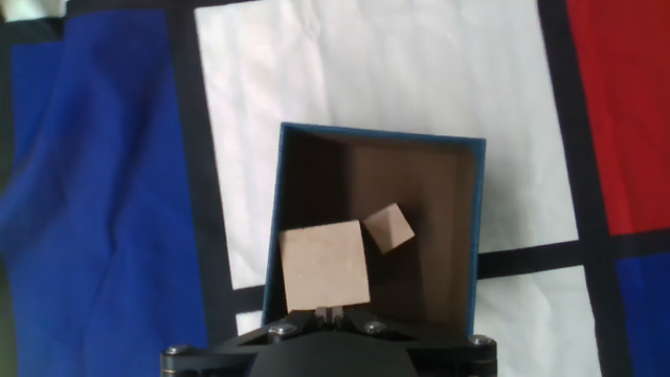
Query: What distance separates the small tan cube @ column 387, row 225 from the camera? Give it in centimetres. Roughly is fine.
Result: 37
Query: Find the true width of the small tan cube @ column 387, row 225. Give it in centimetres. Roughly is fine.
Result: 3
